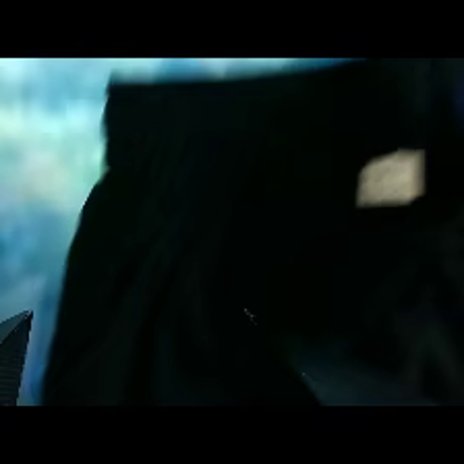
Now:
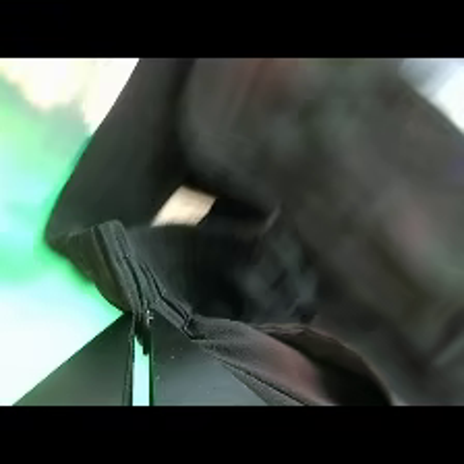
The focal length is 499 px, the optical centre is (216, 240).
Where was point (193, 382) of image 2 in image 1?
on the gripper
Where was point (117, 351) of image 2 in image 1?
on the gripper
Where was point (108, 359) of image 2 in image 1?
on the gripper
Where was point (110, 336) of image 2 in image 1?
on the gripper
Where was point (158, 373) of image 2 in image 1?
on the gripper
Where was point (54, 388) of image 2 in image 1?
on the gripper
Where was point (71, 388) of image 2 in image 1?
on the gripper
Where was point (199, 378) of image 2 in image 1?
on the gripper
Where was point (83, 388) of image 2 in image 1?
on the gripper
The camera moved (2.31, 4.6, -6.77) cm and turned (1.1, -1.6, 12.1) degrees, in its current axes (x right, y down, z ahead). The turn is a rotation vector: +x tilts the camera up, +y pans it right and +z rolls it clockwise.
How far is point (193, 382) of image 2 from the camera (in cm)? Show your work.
Match in image 1: it moves with the camera, so can't triangulate
Depth by eye ≈ 10.9 cm
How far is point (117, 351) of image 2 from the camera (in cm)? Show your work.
Match in image 1: it moves with the camera, so can't triangulate
Depth by eye ≈ 12.6 cm
